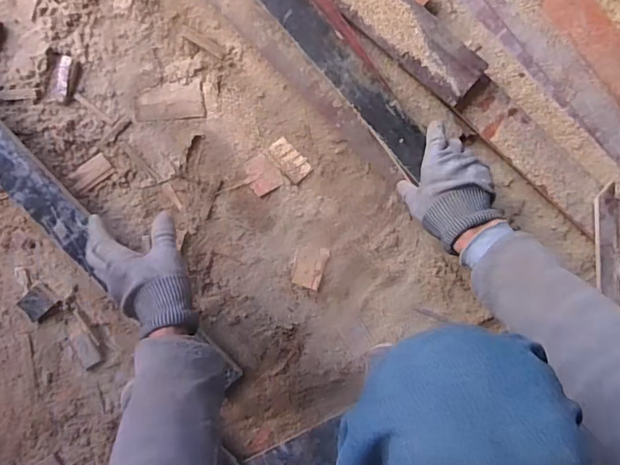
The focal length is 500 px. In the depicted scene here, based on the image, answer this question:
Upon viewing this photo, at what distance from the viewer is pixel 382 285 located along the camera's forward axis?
715 mm

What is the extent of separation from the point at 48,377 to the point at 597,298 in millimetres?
719

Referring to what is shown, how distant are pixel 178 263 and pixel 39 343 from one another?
0.348 meters

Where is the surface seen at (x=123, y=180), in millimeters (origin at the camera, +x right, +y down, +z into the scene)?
(-268, -75, 711)

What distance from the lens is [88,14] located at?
68.1cm

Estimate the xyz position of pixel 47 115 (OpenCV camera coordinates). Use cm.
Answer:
(-36.6, -16.4, 69.1)

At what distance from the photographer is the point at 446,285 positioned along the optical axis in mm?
708

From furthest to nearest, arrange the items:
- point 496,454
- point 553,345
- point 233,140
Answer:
point 233,140 → point 553,345 → point 496,454

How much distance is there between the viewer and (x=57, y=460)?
731 millimetres

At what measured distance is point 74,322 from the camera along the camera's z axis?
728 millimetres

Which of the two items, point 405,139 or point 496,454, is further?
point 405,139

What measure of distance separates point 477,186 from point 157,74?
454mm

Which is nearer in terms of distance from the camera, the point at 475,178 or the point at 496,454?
the point at 496,454

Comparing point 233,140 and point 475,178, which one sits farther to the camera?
point 233,140

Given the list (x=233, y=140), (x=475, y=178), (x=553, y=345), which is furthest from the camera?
(x=233, y=140)

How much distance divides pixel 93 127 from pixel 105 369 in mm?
353

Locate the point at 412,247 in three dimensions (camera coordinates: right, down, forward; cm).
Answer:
(14.5, 2.1, 70.6)

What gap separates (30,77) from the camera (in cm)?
68.8

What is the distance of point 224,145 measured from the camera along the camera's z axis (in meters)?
0.702

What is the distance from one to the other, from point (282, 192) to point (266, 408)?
32.3 centimetres

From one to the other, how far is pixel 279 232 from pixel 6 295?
412mm

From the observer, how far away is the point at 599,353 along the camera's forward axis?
1.345ft

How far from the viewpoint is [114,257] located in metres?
0.540
